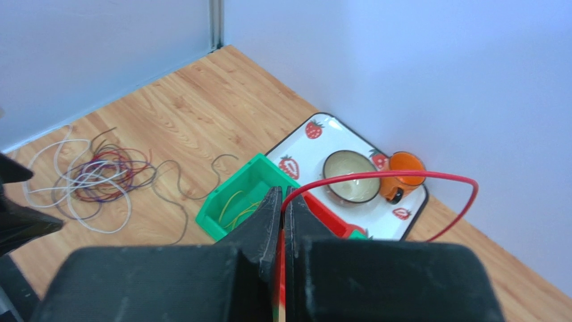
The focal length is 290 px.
Where in the image do you see a bowl, and how far from the camera (in cm)? If it isn't there, say 'unknown'.
(355, 190), 65.2 centimeters
Do you have the strawberry tray in sight?
Yep
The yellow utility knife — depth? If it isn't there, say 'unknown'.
unknown
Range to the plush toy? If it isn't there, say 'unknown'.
unknown
